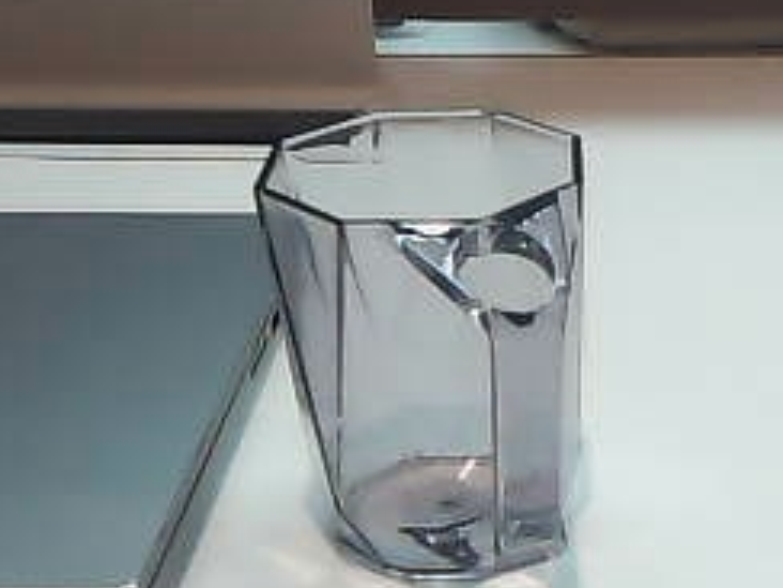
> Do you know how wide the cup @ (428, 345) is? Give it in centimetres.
7.0 cm
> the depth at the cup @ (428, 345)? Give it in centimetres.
32.9 cm
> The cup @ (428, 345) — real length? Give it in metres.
0.122 m
